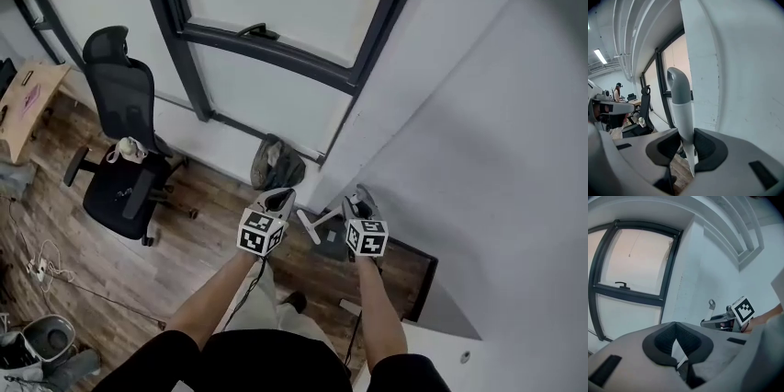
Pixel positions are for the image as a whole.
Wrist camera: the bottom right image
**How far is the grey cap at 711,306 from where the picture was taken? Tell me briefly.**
225 millimetres.

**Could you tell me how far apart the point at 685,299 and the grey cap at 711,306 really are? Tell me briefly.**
roughly 157 millimetres

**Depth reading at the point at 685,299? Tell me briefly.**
Roughly 338 millimetres.

